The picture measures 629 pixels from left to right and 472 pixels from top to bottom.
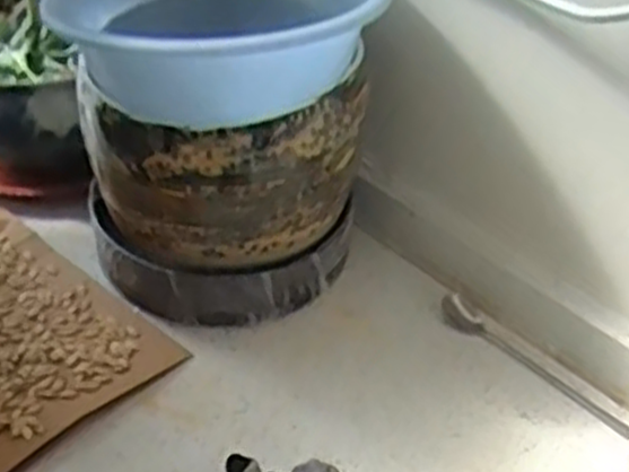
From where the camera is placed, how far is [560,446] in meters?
0.62

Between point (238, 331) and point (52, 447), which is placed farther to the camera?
point (238, 331)

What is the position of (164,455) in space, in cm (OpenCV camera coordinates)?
(-10.2, 14.9, 59.8)

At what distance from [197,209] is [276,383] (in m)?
0.14

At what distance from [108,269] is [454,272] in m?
0.28

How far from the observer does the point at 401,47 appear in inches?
27.20

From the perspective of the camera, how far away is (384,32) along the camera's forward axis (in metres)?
0.69

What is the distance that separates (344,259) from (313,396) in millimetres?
146

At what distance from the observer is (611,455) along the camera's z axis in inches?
24.06

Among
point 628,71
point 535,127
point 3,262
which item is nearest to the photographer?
point 628,71

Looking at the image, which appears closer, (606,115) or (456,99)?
(606,115)

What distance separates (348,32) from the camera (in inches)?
24.16

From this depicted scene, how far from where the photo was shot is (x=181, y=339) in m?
0.68

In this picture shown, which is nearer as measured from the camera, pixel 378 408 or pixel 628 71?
pixel 628 71

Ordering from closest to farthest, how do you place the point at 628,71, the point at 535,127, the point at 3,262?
the point at 628,71 < the point at 535,127 < the point at 3,262

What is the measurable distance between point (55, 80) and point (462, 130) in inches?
13.46

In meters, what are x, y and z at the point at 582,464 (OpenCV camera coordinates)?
(0.180, 0.154, 0.608)

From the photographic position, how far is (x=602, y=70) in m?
0.59

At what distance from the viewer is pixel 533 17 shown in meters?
0.61

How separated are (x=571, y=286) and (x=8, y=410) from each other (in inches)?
16.21

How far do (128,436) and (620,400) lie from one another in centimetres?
35.5

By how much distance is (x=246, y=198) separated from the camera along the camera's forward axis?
0.63 metres

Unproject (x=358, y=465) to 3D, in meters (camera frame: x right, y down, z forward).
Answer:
(0.030, 0.156, 0.604)
